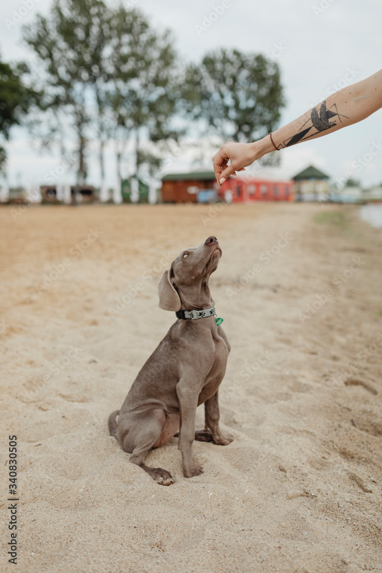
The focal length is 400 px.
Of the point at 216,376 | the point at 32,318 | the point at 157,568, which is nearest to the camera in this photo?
the point at 157,568

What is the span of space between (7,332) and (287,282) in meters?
5.19

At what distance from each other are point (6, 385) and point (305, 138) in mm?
3183

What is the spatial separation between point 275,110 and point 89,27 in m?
24.2

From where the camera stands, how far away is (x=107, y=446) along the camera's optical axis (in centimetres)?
296

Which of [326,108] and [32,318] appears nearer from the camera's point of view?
[326,108]

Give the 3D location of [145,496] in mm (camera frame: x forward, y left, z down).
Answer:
(2416, 274, 1256)

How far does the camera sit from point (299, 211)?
2394 centimetres

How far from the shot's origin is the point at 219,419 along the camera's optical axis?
3.09 metres

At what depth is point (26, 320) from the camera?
5.26m

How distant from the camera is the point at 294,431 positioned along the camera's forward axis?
3234 mm

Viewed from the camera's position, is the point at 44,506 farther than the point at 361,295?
No

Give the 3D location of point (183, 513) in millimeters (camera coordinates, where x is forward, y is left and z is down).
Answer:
(2281, 42, 1283)

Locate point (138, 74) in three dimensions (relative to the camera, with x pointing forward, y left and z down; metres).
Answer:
(32.19, 4.15, -16.91)

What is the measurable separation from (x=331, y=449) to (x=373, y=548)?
3.27 ft

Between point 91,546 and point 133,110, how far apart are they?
34.3 meters

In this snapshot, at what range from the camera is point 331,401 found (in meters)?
3.74

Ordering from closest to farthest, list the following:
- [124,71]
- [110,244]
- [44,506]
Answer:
1. [44,506]
2. [110,244]
3. [124,71]

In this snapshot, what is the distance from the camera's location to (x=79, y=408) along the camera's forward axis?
3420 mm

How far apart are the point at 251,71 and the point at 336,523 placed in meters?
50.6

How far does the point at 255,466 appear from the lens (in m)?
2.74

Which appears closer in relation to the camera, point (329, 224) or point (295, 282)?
point (295, 282)

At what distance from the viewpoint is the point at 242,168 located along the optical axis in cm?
252
